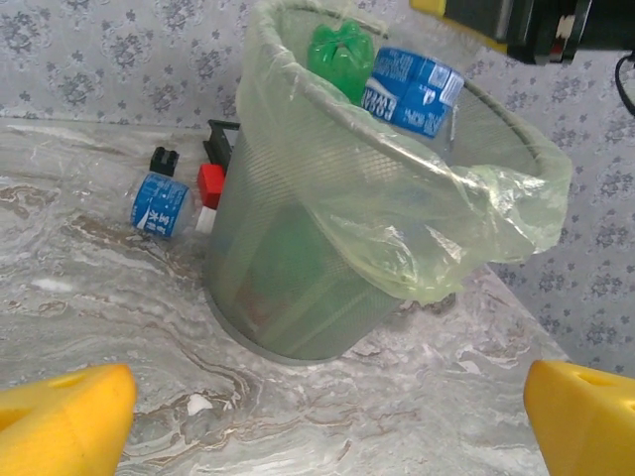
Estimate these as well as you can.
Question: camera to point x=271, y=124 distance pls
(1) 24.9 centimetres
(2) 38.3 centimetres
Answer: 1

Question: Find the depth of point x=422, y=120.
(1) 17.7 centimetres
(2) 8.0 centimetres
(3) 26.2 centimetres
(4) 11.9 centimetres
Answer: 3

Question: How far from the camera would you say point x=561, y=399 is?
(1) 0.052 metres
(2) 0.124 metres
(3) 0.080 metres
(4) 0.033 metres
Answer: 3

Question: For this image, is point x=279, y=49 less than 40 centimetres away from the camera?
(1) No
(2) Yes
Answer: 2

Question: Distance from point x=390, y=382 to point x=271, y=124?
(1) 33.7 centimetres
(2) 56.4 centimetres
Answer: 1

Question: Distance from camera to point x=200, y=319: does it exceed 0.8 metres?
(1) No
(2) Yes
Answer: 1

